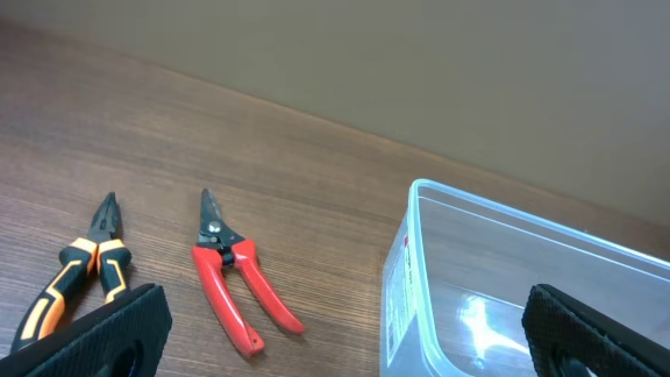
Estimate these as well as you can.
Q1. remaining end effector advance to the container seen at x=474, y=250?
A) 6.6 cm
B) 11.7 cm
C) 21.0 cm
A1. C

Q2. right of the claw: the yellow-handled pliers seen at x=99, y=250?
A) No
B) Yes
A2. A

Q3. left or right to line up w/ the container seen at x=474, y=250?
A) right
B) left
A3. A

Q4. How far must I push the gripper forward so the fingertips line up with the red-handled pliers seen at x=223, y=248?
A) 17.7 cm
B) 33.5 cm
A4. A

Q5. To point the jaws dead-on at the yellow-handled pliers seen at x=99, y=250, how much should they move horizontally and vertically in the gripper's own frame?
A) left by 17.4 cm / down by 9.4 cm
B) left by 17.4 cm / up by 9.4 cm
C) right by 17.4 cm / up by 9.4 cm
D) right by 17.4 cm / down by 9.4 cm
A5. A

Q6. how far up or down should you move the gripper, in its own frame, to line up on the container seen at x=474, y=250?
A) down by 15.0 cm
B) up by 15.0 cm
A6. A

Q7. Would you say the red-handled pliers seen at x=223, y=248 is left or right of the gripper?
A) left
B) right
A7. A

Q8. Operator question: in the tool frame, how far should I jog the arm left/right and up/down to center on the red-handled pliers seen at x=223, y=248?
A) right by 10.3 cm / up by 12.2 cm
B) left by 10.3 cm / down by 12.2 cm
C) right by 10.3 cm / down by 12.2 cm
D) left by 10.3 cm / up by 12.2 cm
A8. B

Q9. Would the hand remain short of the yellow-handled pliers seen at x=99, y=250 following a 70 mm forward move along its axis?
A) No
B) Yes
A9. B

